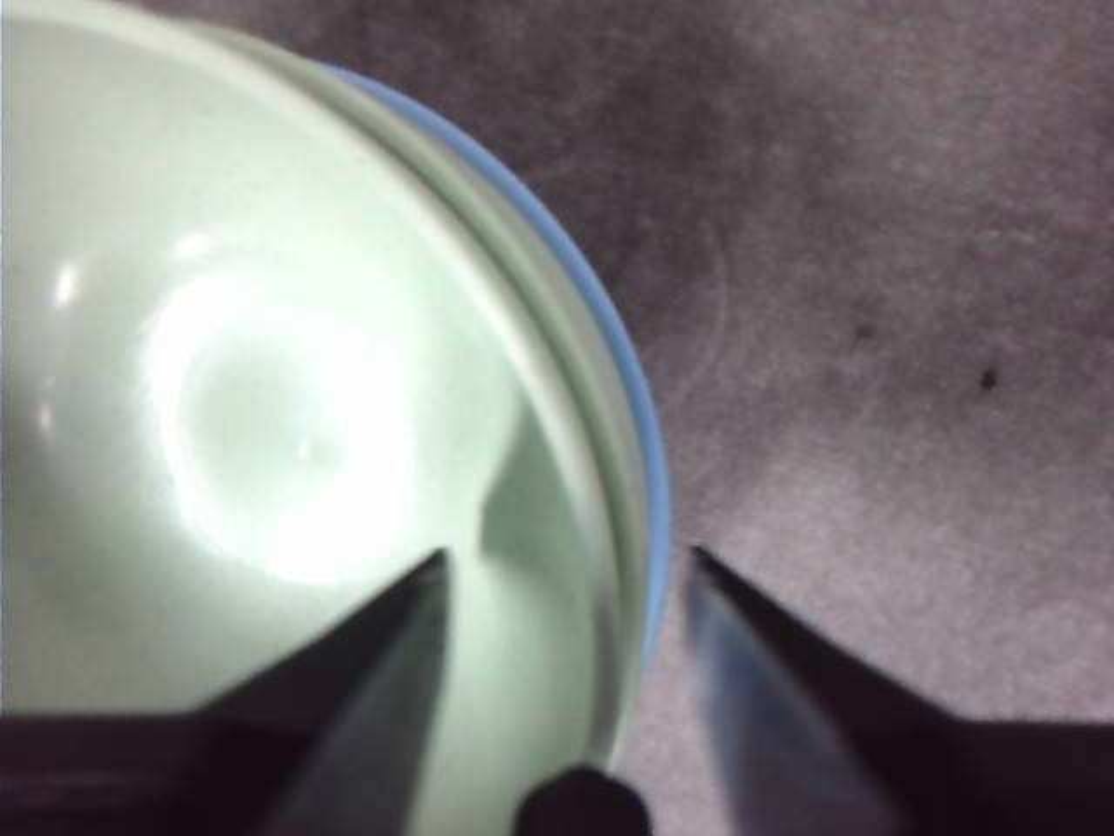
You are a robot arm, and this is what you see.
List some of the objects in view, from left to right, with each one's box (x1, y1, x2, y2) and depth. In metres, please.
light green bowl: [2, 0, 648, 836], 0.144 m
blue bowl: [327, 66, 670, 664], 0.113 m

